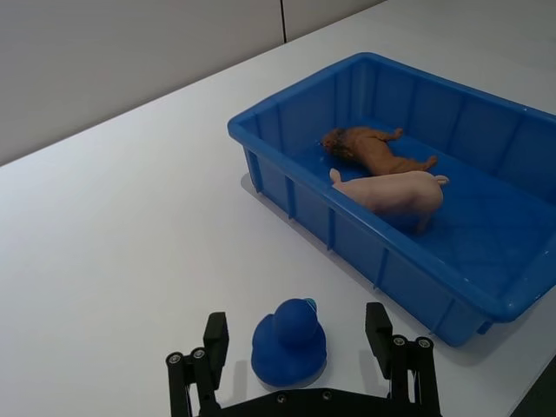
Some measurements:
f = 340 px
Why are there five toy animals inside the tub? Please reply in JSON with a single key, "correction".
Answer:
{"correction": "There are only two toy animals inside the tub, not five."}
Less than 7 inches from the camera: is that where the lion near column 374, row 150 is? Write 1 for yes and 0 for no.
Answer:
0
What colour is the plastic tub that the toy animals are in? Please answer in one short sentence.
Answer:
The plastic tub is blue.
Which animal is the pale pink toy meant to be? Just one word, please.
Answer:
Pig
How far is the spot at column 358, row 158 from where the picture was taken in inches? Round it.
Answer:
Approximately 12 inches
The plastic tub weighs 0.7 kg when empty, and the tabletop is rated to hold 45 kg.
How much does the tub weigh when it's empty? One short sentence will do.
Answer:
The empty tub weighs 0.7 kg.
